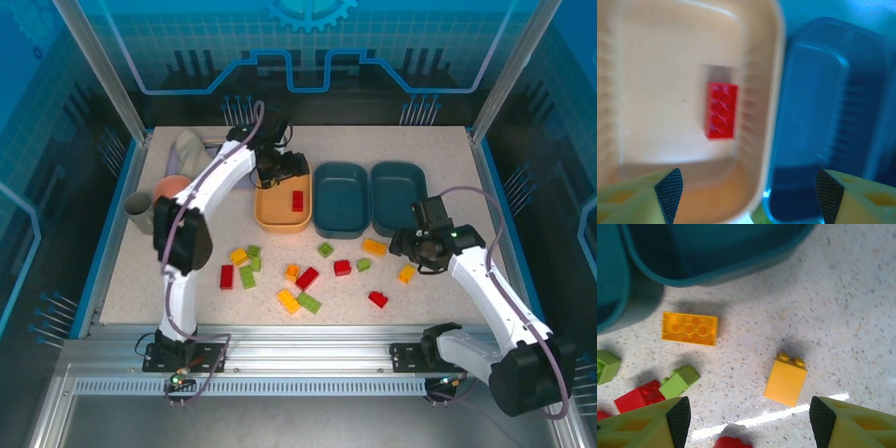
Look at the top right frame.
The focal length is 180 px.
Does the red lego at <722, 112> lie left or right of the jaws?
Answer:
Left.
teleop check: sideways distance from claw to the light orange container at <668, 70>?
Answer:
3.5 in left.
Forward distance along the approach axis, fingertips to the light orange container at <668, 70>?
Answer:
Approx. 4.9 in.
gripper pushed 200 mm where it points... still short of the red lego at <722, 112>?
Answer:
No.
